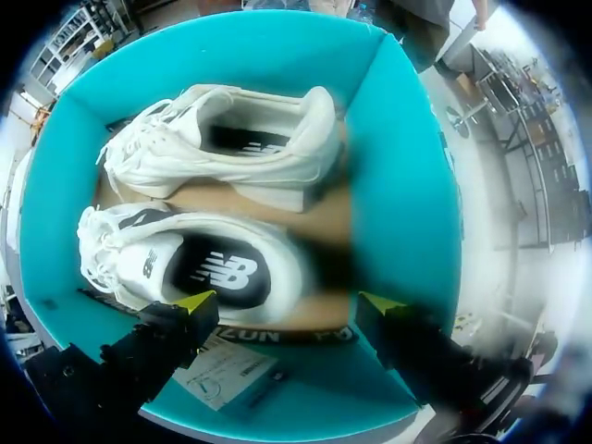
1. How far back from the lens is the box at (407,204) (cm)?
11.2 cm
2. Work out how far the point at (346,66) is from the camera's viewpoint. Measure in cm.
13.9 cm
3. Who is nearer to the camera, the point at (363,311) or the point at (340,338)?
The point at (363,311)
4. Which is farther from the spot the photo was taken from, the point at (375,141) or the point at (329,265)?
The point at (329,265)
